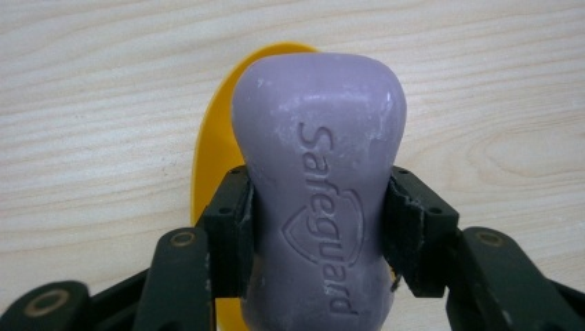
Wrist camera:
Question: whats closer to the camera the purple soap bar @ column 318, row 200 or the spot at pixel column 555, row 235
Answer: the purple soap bar @ column 318, row 200

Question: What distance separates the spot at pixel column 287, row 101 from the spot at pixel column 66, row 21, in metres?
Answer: 0.16 meters

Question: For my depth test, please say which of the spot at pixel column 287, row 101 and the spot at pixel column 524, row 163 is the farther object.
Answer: the spot at pixel column 524, row 163

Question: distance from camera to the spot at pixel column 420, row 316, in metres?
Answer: 0.17 meters

